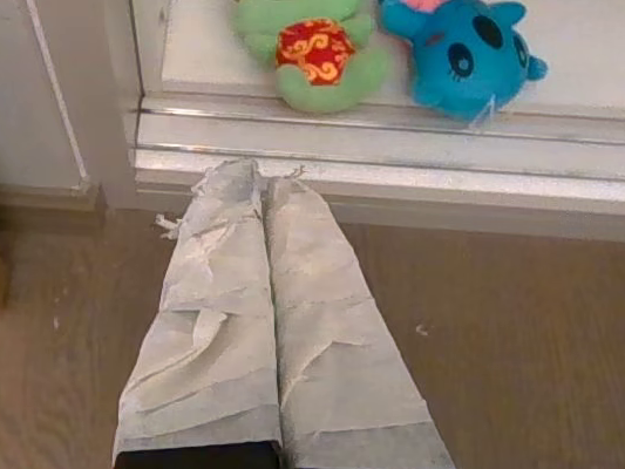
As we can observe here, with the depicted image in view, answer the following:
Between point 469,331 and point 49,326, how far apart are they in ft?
1.355

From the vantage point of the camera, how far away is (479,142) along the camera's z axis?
79.2 centimetres

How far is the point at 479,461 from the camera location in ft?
2.391

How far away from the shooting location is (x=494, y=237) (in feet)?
2.722

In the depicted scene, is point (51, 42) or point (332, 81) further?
point (332, 81)

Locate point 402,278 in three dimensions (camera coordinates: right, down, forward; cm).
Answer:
(8.7, 4.4, 79.6)

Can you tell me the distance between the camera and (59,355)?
28.05 inches

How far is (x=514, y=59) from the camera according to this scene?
728mm

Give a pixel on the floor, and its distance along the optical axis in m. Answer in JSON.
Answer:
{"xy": [604, 402], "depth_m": 0.771}

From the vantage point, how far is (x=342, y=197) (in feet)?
2.513

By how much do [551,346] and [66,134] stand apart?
1.658 ft

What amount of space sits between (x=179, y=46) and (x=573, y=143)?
0.408m

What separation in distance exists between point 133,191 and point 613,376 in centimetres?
49.9

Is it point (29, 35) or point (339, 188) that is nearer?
point (29, 35)

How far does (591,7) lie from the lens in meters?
0.867

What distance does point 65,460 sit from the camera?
0.675m

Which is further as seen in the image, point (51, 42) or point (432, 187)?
point (432, 187)

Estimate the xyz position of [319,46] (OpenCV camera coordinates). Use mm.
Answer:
(4, -176, 716)
